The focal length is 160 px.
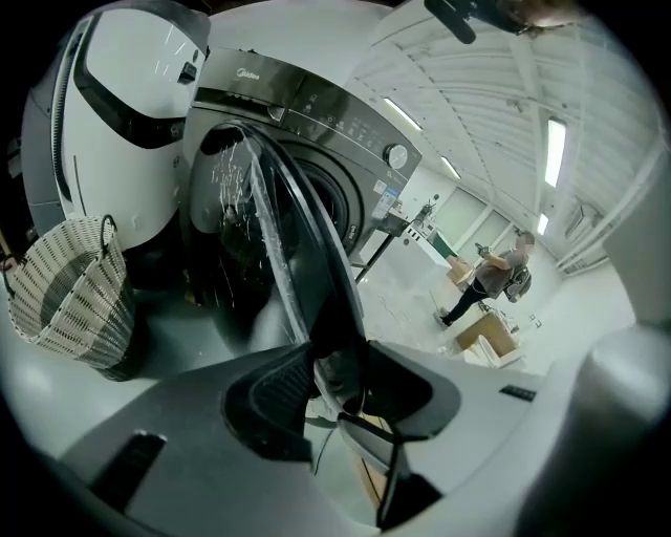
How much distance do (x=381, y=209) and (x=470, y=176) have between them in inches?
214.66

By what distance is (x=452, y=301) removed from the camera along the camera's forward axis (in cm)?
279.5

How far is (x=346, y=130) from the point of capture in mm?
287

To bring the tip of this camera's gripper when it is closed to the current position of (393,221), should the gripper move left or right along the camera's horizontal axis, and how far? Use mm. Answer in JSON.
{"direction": "right", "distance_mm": 397}

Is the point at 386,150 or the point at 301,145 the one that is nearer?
the point at 301,145

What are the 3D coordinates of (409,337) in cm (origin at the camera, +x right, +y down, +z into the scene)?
(80.6, 78.6, 157.9)

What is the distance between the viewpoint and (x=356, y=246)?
1.869 ft

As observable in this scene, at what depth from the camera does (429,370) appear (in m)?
0.05

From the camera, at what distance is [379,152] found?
1.132ft

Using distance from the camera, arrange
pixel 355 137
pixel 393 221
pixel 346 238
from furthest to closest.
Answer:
pixel 393 221, pixel 346 238, pixel 355 137

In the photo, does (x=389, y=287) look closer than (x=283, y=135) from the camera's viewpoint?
No

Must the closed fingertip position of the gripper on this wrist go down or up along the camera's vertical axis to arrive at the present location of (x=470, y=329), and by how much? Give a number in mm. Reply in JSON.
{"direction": "down", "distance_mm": 817}

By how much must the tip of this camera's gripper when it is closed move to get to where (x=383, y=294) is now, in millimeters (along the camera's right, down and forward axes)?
(572, 292, 1803)

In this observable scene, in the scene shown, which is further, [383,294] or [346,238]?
[383,294]

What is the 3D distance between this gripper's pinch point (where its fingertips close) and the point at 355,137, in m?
0.40

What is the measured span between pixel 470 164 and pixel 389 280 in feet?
13.10

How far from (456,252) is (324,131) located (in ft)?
19.36

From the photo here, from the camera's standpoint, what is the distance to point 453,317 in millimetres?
1991

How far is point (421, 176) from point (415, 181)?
328 mm

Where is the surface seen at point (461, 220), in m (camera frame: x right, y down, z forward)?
(4.214, -1.551, 4.399)

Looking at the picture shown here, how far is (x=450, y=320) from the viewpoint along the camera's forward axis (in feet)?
6.68

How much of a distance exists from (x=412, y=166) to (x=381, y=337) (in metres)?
1.42

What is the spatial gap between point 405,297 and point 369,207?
1952mm

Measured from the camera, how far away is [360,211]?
46.5 centimetres

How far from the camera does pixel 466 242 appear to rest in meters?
4.32

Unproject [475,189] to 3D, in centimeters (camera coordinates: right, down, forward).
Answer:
(453.8, -253.9, 386.3)

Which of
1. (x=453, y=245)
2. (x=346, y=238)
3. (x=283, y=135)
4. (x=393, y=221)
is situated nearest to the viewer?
(x=283, y=135)
